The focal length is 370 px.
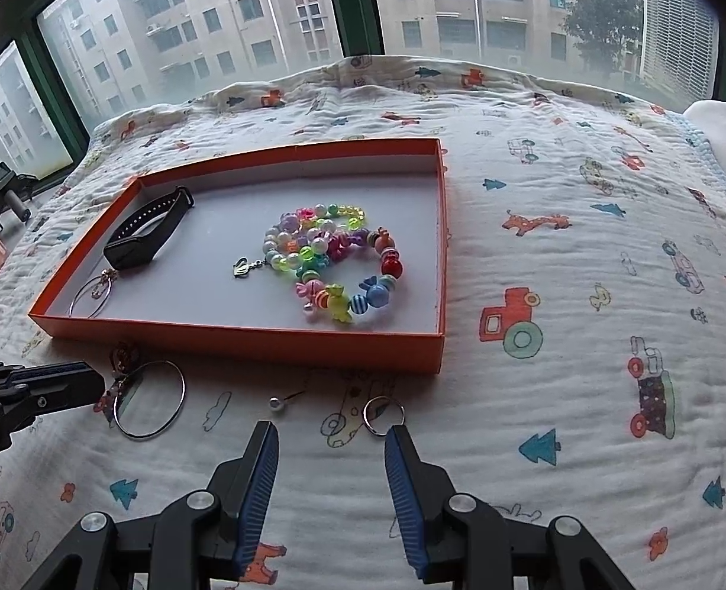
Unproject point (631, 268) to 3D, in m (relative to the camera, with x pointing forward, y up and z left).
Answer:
(0.190, 0.023, -0.176)

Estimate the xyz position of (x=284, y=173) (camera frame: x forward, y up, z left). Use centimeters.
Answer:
(30.1, 10.8, 6.6)

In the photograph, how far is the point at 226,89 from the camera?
46.7 cm

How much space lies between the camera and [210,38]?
434 mm

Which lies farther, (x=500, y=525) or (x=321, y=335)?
(x=321, y=335)

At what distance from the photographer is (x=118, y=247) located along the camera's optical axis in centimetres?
23.9

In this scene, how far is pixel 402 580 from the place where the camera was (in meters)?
0.10

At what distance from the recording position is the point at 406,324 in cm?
18.0

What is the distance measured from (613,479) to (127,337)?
26.3cm

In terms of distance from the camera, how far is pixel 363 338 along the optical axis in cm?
14.5

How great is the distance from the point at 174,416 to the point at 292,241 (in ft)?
0.42

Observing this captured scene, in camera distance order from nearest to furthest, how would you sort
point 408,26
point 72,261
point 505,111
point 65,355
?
point 65,355, point 72,261, point 505,111, point 408,26

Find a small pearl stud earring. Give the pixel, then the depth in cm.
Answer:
[276, 403], 15.8 cm

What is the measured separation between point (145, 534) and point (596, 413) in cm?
17.4

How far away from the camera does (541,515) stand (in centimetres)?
11.0

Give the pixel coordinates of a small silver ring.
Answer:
(383,415)

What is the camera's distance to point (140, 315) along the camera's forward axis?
8.42 inches

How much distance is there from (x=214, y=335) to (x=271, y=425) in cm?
7.2
